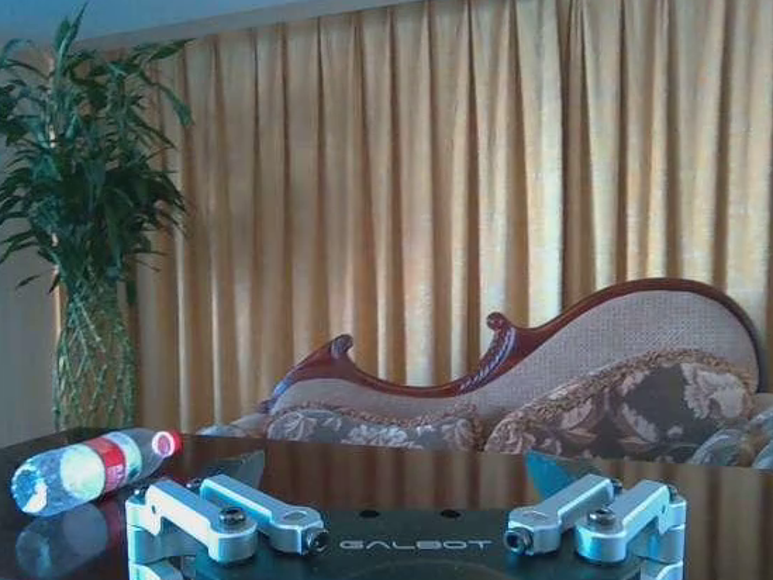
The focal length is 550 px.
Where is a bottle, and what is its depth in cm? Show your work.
Position in the image: (58, 479)
Opposite edges: (86, 441), (106, 491)
Size in the image = √((106 - 86)² + (491 - 441)²) = 54 px
Real size ≈ 5.7 cm
Distance = focal length · real size / size in the image = 550 · 5.7 / 54 = 58.1 cm
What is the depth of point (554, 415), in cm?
160.2
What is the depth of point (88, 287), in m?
2.16
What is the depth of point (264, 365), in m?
2.77
